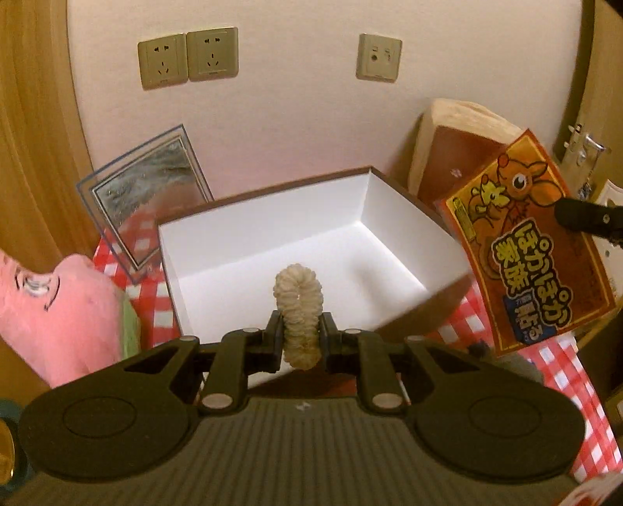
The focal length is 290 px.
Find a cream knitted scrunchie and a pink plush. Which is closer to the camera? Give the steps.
Cream knitted scrunchie: pixel (298, 295), depth ≈ 12.2 cm
Pink plush: pixel (58, 311), depth ≈ 19.6 cm
Comparison: 12.2 < 19.6
Answer: cream knitted scrunchie
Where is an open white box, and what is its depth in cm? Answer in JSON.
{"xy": [272, 245], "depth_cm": 46.0}
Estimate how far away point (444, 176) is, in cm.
40.1
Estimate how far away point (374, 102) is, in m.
0.506
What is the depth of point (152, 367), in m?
0.075
